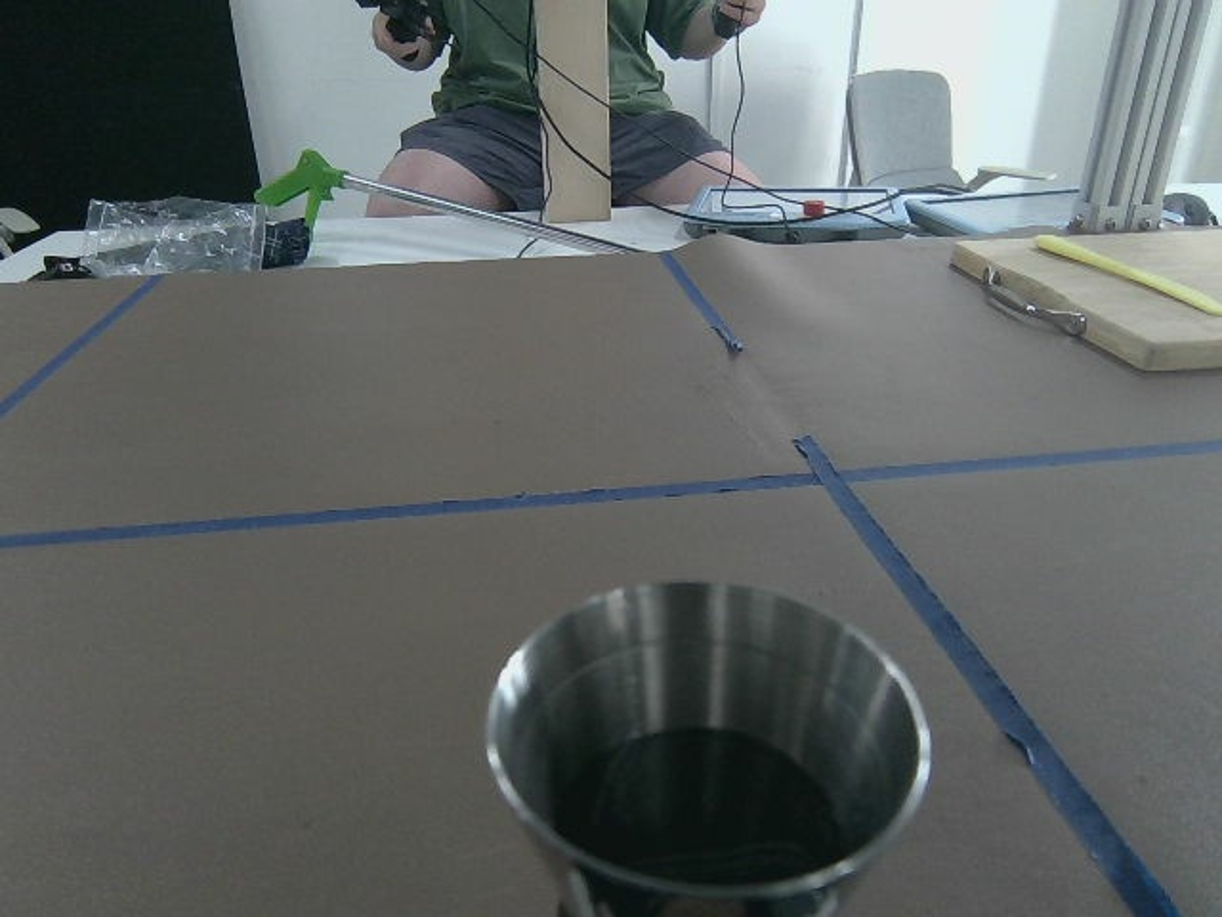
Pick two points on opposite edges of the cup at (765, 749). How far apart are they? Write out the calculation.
Real size ≈ 6.9 cm
Edges: (487, 749), (928, 749)
Size in pixels = 928 - 487 = 441 px
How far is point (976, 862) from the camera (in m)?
0.215
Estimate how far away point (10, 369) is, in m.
0.527
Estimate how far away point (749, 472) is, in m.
0.394
